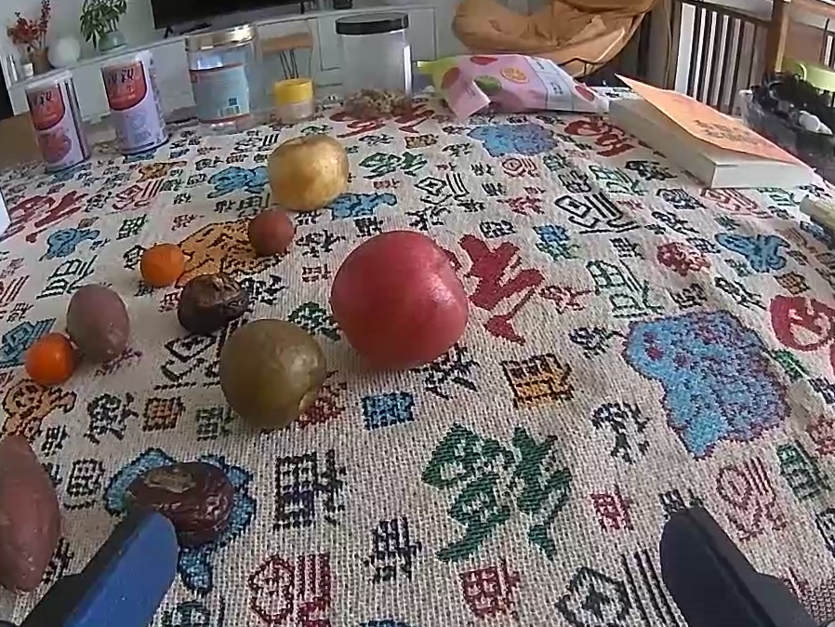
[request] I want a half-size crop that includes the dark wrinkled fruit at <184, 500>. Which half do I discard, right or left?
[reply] right
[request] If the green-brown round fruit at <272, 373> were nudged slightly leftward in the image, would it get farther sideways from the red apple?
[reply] yes
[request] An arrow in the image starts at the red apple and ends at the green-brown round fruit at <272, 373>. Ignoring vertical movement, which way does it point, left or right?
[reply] left
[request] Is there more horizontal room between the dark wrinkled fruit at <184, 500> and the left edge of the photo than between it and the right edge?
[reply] no
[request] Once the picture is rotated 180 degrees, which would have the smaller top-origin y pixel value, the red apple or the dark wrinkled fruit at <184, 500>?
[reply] the dark wrinkled fruit
